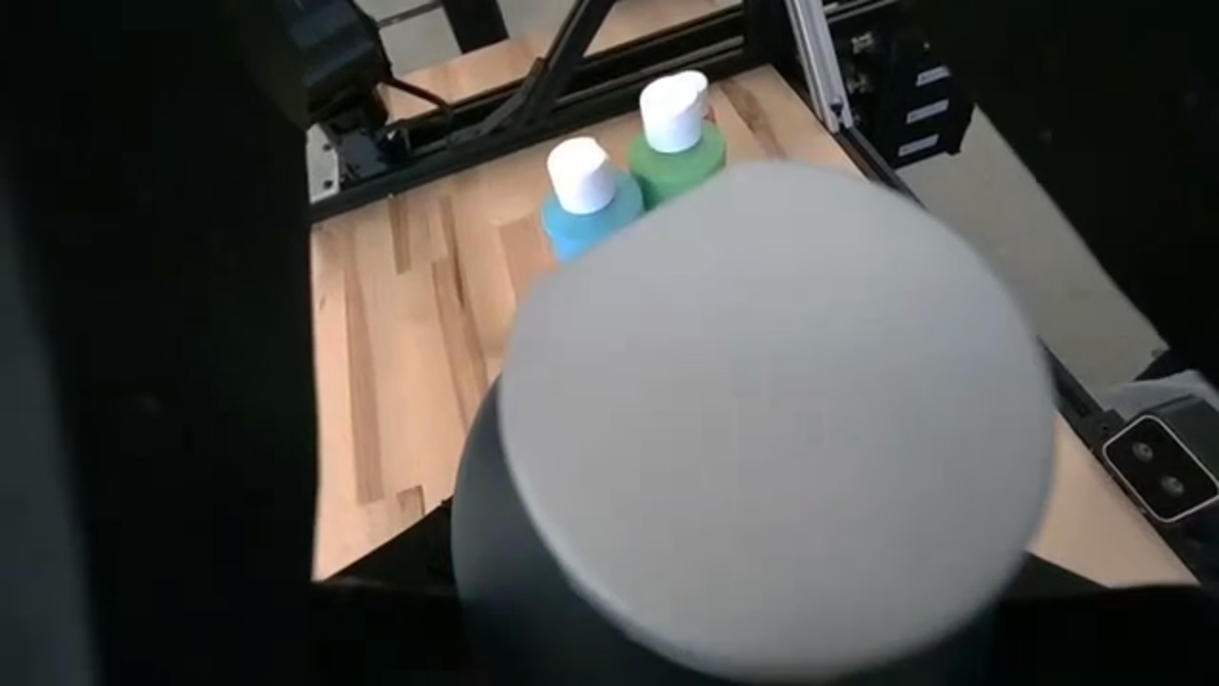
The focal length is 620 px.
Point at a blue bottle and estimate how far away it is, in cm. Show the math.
Location: (595, 201)
Endpoints: (541, 218), (616, 169)
Size in the image = √((616 - 541)² + (218 - 169)²) = 90 px
Physical size ≈ 4.4 cm
Depth = focal length × physical size / size in the image = 620 × 4.4 / 90 = 30.3 cm
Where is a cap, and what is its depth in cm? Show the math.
Location: (578, 162)
Endpoints: (551, 183), (612, 168)
Size in the image = √((612 - 551)² + (183 - 168)²) = 63 px
Physical size ≈ 3.0 cm
Depth = focal length × physical size / size in the image = 620 × 3.0 / 63 = 29.5 cm
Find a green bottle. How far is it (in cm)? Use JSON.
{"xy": [679, 151], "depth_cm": 31.2}
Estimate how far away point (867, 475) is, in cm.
4.9
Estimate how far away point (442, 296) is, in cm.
48.9
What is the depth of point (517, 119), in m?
0.545
